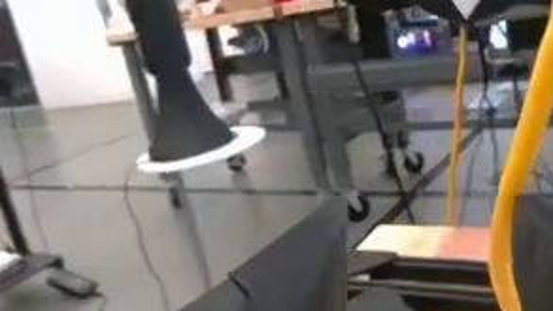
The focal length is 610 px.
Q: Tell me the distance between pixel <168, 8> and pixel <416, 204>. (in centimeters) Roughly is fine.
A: 144 cm
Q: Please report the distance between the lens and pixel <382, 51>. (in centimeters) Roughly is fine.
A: 287 cm
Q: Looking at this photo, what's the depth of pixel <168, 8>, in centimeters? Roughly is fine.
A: 183 cm
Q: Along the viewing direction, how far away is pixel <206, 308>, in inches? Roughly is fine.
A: 3 in
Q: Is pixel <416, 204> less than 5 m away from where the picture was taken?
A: Yes
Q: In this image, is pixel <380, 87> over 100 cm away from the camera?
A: Yes
